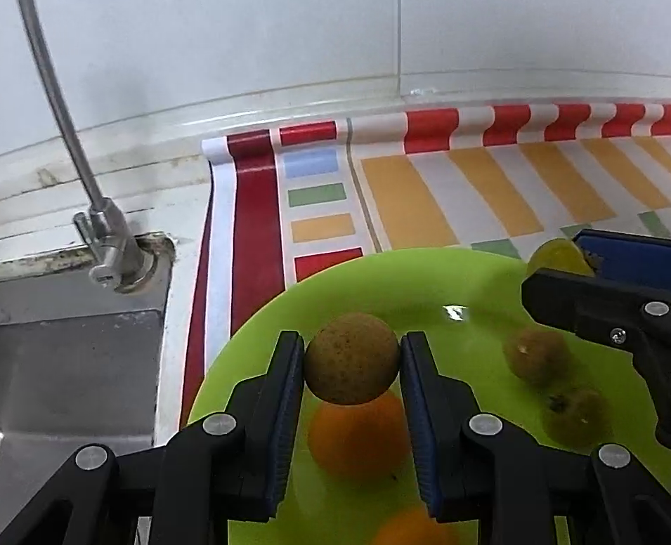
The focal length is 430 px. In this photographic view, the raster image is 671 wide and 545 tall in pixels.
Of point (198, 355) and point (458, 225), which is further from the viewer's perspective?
point (458, 225)

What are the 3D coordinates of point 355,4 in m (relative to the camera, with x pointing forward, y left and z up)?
(0.264, -0.013, 0.189)

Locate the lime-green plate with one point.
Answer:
[263, 348]

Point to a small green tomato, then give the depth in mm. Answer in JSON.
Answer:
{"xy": [575, 414], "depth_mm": 153}

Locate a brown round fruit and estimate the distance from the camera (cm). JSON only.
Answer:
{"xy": [352, 366], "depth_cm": 11.2}

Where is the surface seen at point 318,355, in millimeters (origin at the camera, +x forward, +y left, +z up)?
(116, 5, -23)

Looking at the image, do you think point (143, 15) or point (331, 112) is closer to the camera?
point (143, 15)

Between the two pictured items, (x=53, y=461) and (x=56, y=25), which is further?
(x=56, y=25)

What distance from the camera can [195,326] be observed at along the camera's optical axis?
0.24m

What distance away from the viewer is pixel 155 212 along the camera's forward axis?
31.2 centimetres

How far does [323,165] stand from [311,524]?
10.10 inches

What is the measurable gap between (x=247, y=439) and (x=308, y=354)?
0.04 meters

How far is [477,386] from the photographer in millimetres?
192

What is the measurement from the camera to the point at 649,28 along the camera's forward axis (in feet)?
0.94

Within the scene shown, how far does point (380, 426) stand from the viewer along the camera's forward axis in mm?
150

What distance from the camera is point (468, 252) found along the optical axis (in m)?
0.23

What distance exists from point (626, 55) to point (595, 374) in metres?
0.33

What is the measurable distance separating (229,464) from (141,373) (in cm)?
19.1

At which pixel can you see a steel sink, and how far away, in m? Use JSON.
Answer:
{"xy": [4, 389], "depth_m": 0.227}

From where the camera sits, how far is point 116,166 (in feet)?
1.02

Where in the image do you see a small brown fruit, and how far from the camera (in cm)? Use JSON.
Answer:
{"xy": [529, 355], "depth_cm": 17.8}

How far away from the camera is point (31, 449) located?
199mm
